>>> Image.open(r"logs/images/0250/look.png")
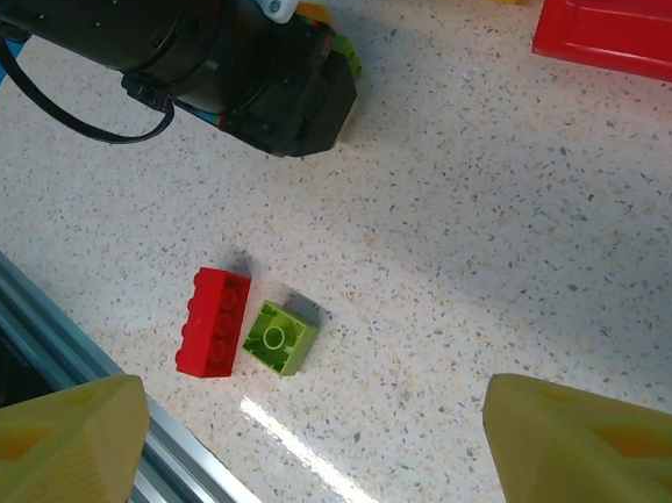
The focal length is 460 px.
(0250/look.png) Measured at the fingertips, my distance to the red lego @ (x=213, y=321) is 18.3 centimetres.
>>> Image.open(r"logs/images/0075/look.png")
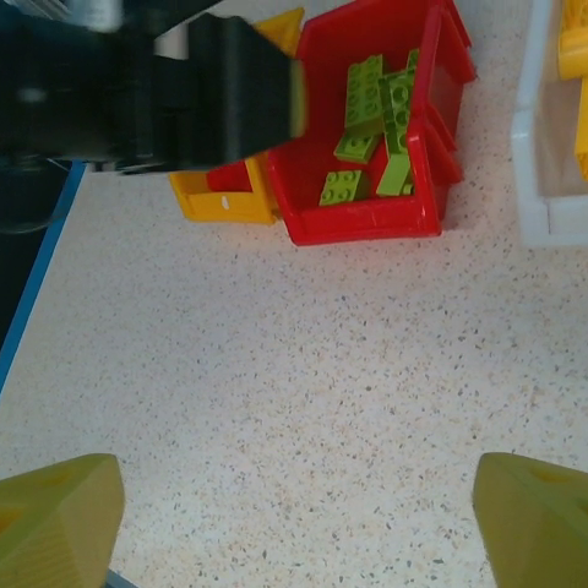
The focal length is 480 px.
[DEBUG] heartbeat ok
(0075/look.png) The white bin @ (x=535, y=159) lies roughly 22.7 centimetres from the fingertips.
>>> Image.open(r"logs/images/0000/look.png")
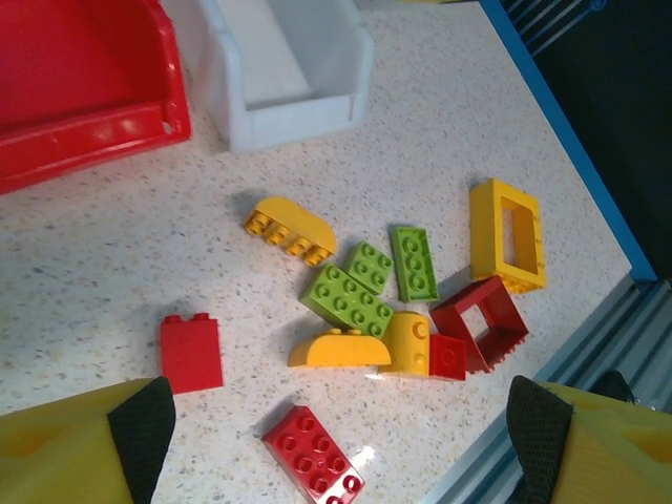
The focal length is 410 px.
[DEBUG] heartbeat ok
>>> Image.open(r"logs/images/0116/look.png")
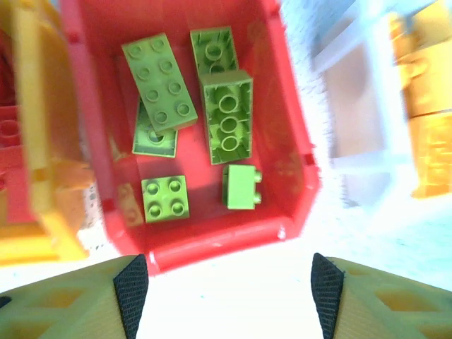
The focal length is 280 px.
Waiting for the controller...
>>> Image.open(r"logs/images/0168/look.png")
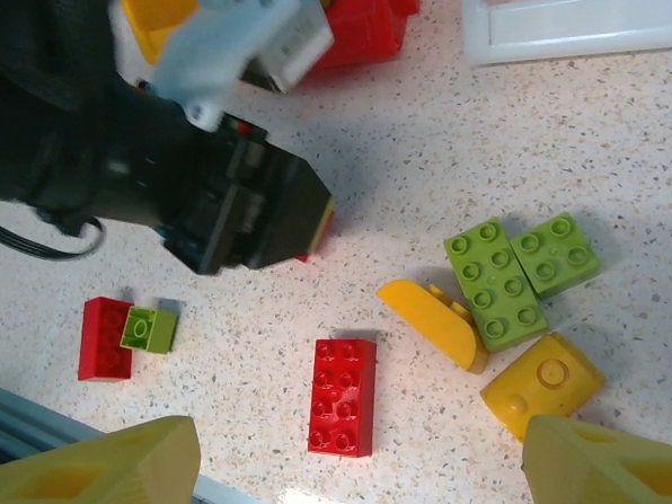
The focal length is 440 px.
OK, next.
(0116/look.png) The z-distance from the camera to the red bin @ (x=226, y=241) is 18.7 centimetres.
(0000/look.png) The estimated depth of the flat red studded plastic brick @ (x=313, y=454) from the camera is 25.0 centimetres.
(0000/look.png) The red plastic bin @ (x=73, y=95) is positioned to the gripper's left.
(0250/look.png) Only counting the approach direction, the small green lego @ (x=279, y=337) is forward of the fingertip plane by 14.3 centimetres.
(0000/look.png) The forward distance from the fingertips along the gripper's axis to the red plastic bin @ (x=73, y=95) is 21.1 centimetres.
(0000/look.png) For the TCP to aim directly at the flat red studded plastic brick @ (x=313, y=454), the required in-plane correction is 1.7 centimetres left and 15.2 centimetres down.
